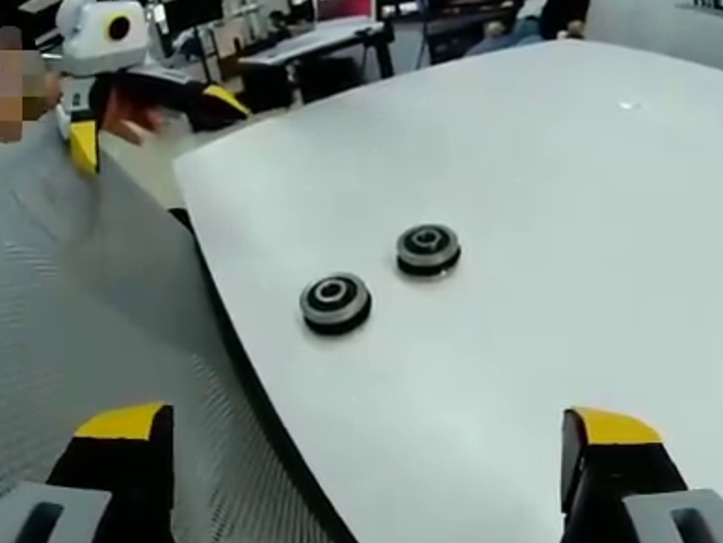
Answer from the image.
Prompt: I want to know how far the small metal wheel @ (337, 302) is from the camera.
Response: About 226mm

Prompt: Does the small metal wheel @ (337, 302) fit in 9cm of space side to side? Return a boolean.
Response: True

